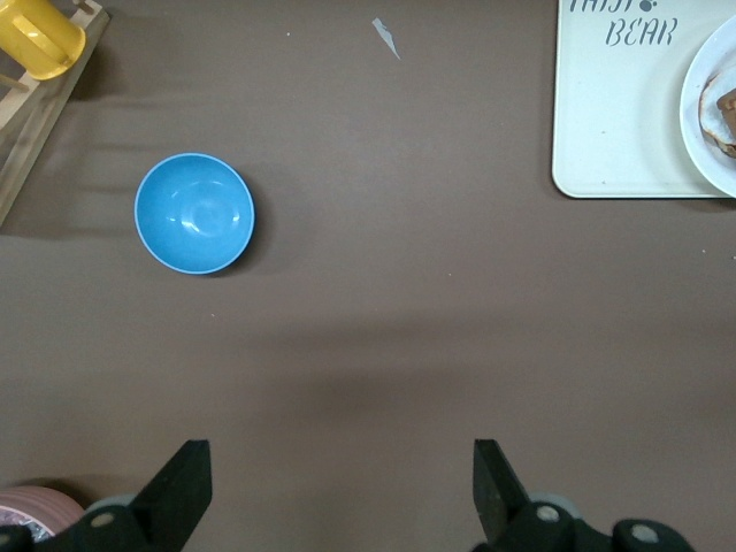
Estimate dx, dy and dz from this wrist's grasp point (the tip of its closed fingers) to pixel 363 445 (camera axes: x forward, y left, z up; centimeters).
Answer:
(41.6, 0.0, -15.2)

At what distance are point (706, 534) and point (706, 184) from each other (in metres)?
0.459

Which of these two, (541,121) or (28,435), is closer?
(541,121)

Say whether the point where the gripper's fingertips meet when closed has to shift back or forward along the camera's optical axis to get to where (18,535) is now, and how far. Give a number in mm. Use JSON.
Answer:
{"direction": "back", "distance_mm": 66}

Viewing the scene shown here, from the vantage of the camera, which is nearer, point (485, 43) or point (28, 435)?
point (485, 43)

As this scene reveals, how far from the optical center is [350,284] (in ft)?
1.827

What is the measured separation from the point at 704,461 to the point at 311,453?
515 mm

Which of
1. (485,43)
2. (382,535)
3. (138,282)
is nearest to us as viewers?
(485,43)

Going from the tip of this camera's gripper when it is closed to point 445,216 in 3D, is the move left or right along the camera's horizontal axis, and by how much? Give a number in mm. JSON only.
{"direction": "right", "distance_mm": 101}

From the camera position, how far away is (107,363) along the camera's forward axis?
571 mm

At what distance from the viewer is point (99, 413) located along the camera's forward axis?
578 millimetres

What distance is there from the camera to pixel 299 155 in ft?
1.770

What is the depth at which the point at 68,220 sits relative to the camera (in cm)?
55.0

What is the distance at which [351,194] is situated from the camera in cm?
54.4

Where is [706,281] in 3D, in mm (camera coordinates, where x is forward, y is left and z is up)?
(552, -419, 0)

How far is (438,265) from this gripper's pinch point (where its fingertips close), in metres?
0.409

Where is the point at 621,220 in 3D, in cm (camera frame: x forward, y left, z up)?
(54.6, -30.8, 7.5)

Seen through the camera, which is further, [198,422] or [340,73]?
[198,422]

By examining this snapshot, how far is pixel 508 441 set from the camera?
22.77 inches

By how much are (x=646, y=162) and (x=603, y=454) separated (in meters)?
0.376

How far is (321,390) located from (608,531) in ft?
1.404

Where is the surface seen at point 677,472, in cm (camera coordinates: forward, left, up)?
(58.1, -40.3, -25.1)

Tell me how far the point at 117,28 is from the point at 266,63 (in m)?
0.180

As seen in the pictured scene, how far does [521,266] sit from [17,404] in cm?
67.4

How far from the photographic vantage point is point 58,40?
0.458m

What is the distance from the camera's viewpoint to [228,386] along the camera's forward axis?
1.879 ft

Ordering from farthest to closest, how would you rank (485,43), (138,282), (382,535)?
(382,535), (138,282), (485,43)
